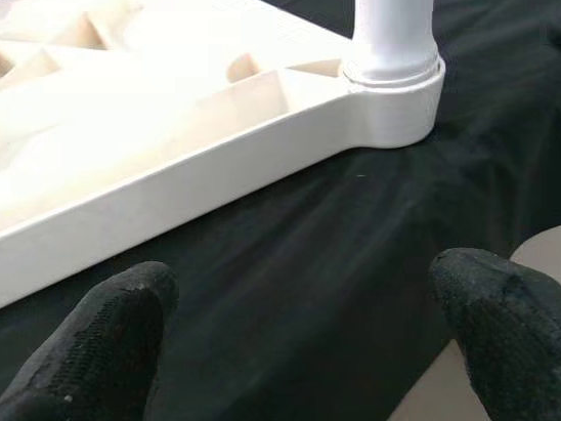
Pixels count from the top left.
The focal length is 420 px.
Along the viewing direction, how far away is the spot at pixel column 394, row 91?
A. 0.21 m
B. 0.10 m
A
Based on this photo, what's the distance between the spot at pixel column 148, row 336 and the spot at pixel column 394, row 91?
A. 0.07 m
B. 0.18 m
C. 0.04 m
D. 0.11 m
B
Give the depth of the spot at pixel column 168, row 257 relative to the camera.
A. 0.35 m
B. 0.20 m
B
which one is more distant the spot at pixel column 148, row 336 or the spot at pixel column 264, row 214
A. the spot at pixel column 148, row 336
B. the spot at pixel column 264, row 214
B
